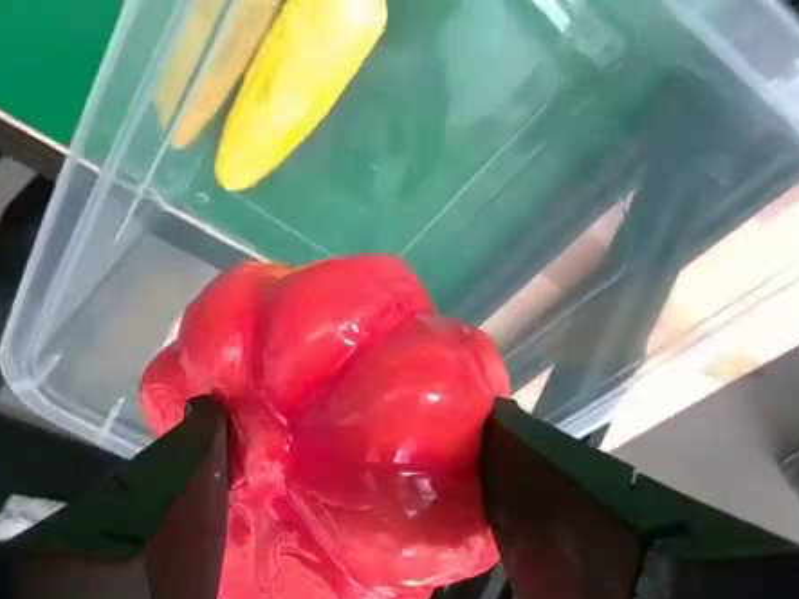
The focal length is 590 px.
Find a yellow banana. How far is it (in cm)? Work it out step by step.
Position in the image: (323, 35)
Endpoints: (253, 60), (328, 110)
Size in pixels = √((328 - 253)² + (110 - 60)²) = 90 px
Real size ≈ 4.1 cm
Depth = focal length · real size / size in pixels = 590 · 4.1 / 90 = 26.9 cm
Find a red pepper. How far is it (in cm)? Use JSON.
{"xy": [356, 379], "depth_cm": 10.2}
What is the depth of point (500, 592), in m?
0.226
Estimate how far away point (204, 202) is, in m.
0.345
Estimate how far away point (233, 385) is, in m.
0.110
